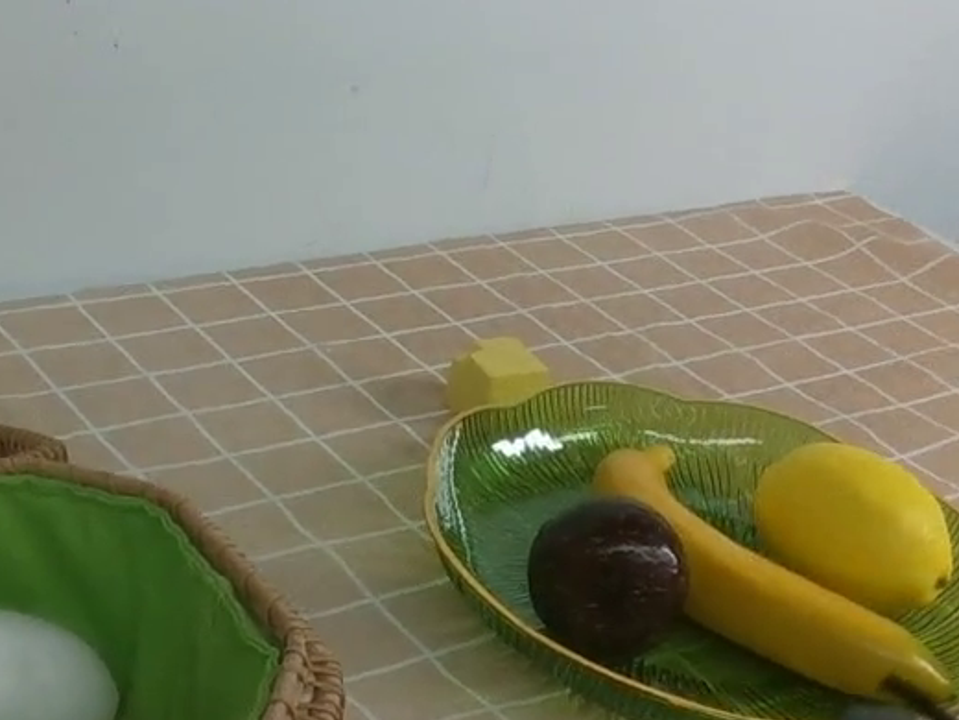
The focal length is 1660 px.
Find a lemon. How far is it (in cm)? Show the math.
Pixel: (851, 516)
Endpoints: (761, 475), (953, 571)
Size in the image = sqrt((953 - 761)**2 + (571 - 475)**2) = 215 px
Real size ~ 9.0 cm
Depth = focal length * real size / size in the image = 1660 * 9.0 / 215 = 69.5 cm
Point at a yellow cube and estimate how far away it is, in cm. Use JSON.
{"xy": [498, 377], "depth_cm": 81.3}
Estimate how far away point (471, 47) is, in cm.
101.3
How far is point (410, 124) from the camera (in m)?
1.014
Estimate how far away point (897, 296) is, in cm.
114.2
